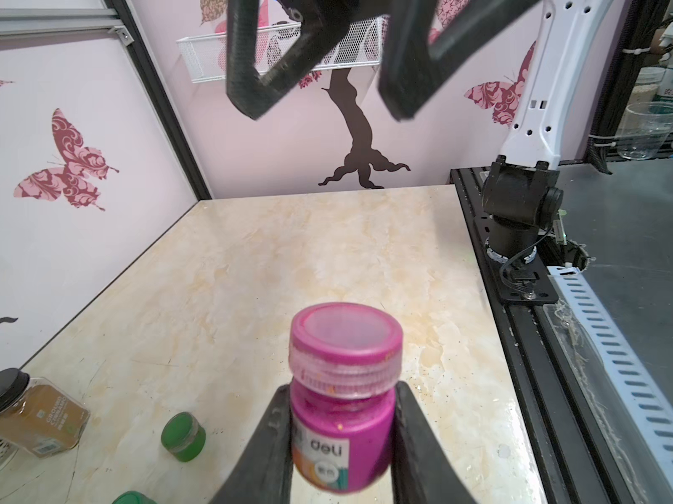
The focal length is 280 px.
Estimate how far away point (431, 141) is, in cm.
70.9
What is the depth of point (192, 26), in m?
0.644
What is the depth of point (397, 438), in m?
0.080
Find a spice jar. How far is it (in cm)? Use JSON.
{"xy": [27, 412], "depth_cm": 29.3}
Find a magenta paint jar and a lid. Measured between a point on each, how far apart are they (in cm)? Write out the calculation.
Magenta paint jar: pixel (343, 337), depth ~ 7.8 cm
Lid: pixel (12, 382), depth ~ 29.1 cm
Difference in the image plane ~ 35.5 cm
Depth difference = 29.1 - 7.8 = 21.3 cm
Total distance = sqrt(difference in the image plane**2 + depth difference**2) = sqrt(35.5**2 + 21.3**2) = 41.4 cm
